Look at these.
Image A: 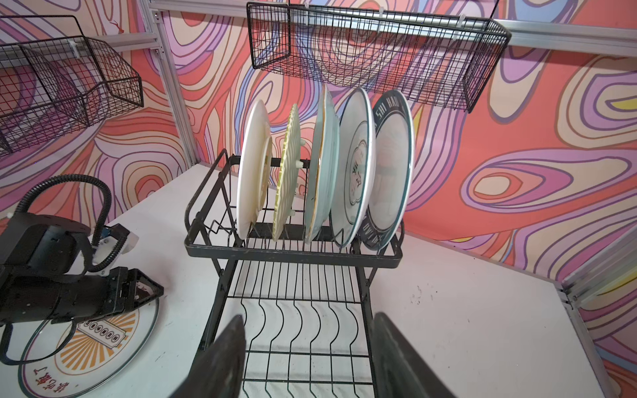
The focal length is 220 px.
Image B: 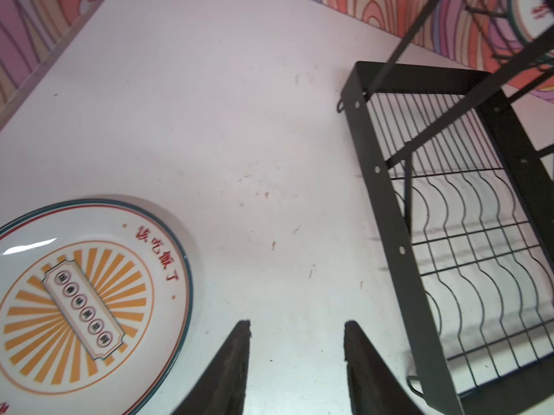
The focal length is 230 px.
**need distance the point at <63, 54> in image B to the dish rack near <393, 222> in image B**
~46.9 cm

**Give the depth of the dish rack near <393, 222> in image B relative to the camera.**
~26.1 cm

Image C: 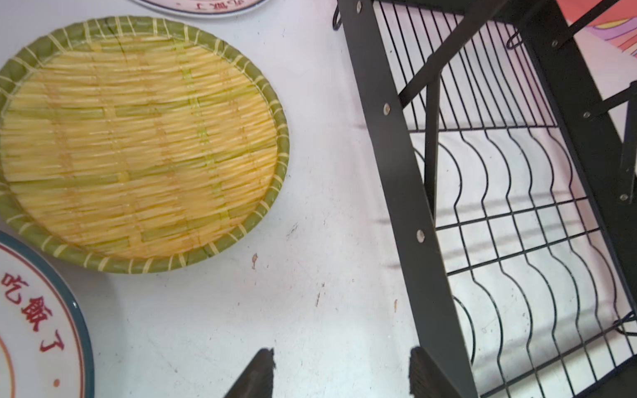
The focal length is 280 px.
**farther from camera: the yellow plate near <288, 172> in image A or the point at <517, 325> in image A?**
the point at <517, 325> in image A

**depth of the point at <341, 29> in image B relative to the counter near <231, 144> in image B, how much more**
~11.6 cm

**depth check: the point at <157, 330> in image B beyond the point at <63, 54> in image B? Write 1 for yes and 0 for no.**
0

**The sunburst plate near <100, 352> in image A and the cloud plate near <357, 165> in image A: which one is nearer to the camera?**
the cloud plate

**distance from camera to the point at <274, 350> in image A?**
~39.6 cm

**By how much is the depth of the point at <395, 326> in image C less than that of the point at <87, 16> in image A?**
28.9 cm

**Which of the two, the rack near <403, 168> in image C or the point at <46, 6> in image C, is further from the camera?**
the point at <46, 6> in image C

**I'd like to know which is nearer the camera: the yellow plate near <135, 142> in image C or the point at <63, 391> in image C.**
the point at <63, 391> in image C

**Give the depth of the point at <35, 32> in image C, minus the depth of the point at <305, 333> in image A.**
-18.9 cm

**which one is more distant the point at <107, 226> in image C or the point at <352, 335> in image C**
the point at <352, 335> in image C

